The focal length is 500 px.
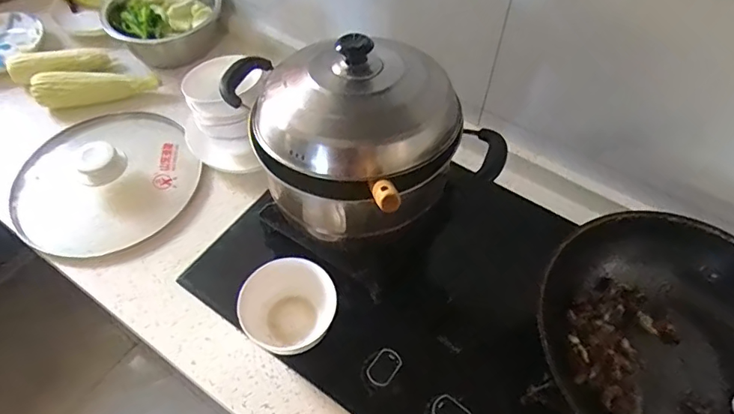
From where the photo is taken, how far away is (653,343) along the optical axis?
0.64m

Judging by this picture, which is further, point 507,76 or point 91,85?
point 91,85

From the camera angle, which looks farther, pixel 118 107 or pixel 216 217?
pixel 118 107

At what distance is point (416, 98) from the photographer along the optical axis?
1.824 ft

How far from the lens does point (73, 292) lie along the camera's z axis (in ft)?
5.08

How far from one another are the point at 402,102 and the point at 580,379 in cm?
39.0

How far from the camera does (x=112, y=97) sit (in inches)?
39.12

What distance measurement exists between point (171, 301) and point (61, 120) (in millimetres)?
515

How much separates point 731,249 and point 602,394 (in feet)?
0.82

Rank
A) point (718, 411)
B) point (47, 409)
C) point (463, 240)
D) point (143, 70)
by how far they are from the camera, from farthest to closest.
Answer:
point (47, 409) → point (143, 70) → point (463, 240) → point (718, 411)

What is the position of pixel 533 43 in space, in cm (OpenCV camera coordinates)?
(25.3, -24.7, 75.4)

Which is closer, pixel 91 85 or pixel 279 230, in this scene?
pixel 279 230

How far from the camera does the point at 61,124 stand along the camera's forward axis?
1024mm

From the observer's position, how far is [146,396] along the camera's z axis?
61.97 inches

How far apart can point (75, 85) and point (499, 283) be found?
2.949ft

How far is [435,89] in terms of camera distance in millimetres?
565

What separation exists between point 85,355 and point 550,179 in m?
1.48

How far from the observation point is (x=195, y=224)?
82.0 cm

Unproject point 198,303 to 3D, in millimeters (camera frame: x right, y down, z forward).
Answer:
(-256, 146, 753)

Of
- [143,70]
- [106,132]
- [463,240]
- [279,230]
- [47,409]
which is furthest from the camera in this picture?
[47,409]

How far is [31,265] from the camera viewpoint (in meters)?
1.51

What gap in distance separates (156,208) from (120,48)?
1.574ft

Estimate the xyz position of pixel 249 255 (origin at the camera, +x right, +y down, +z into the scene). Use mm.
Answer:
(-185, 76, 785)
